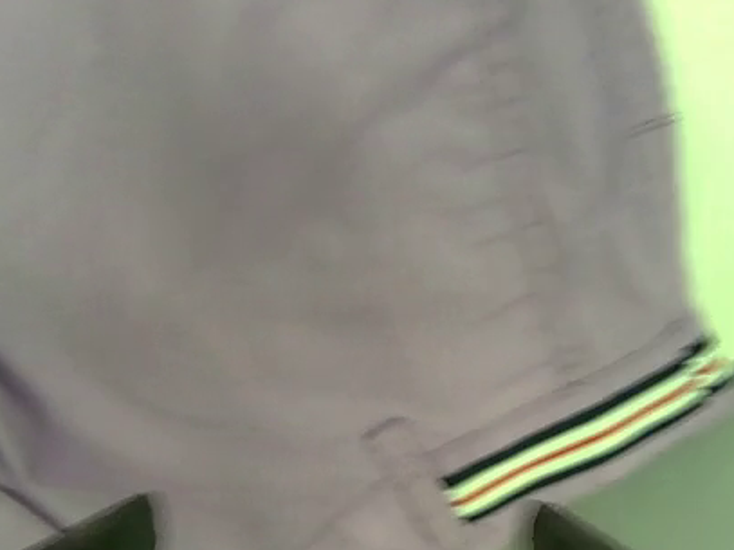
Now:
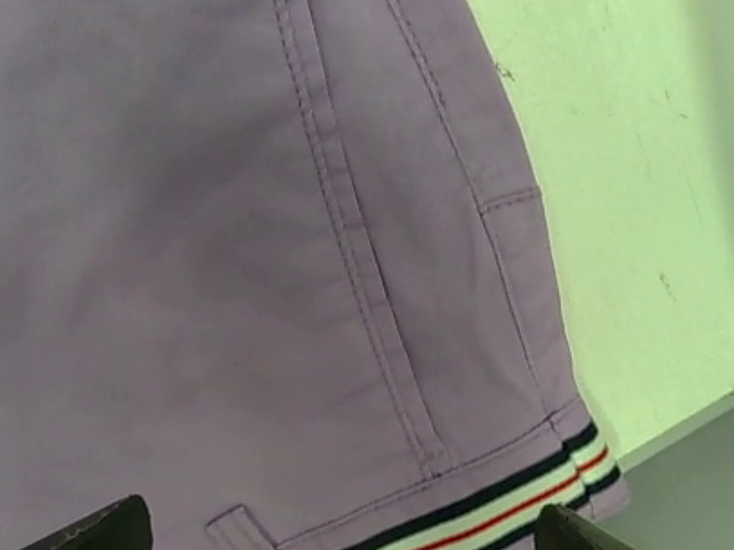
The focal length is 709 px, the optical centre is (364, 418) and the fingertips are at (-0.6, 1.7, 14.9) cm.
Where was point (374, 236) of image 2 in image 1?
[534, 161]
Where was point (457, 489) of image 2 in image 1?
[591, 394]
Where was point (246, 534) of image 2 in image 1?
[400, 445]
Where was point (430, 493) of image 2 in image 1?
[568, 398]
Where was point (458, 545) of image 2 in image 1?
[593, 447]
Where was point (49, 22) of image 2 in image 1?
out of view
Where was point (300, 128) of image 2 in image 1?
[475, 64]
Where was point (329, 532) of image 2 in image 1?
[476, 439]
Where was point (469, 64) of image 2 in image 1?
[625, 1]
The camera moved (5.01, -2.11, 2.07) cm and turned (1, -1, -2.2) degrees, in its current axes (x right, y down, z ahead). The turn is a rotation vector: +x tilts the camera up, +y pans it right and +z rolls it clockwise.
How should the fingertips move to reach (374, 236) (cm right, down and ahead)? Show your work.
Same point in image 1: (534, 161)
Lens distortion: small
Without the rotation = (534, 161) rotated by (-1, 1, 2.2) degrees = (556, 181)
Parallax in x = 556 - 374 = 182 px
Pixels from centre = 556 - 364 = 192 px
Depth = (focal length * move right - pixels from centre * move ahead) / parallax = (709 * 5.01 - 192 * 2.07) / 182 = (3552.09 - 397.44) / 182 = 3154.65 / 182 = 17.3 cm
Right of the camera = (x - centre x) * depth / focal length = (374 - 364) * 17.3 / 709 = 0.2 cm
Down from the camera = (y - centre y) * depth / focal length = (236 - 418) * 17.3 / 709 = -4.4 cm
Offset = (right, down, depth) - fingertips = (0.2, -4.4, 17.3) - (-0.6, 1.7, 14.9) = (0.8, -6.1, 2.4) cm
Between the fingers? no
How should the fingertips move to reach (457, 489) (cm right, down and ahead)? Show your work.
Same point in image 1: (591, 394)
Lens distortion: small
Without the rotation = (591, 394) rotated by (-1, 1, 2.2) degrees = (605, 415)
Parallax in x = 605 - 457 = 148 px
Pixels from centre = 605 - 364 = 241 px
Depth = (focal length * move right - pixels from centre * move ahead) / parallax = (709 * 5.01 - 241 * 2.07) / 148 = (3552.09 - 498.87) / 148 = 3053.22 / 148 = 20.6 cm
Right of the camera = (x - centre x) * depth / focal length = (457 - 364) * 20.6 / 709 = 2.7 cm
Down from the camera = (y - centre y) * depth / focal length = (489 - 418) * 20.6 / 709 = 2.1 cm
Offset = (right, down, depth) - fingertips = (2.7, 2.1, 20.6) - (-0.6, 1.7, 14.9) = (3.3, 0.4, 5.7) cm
Between the fingers? no
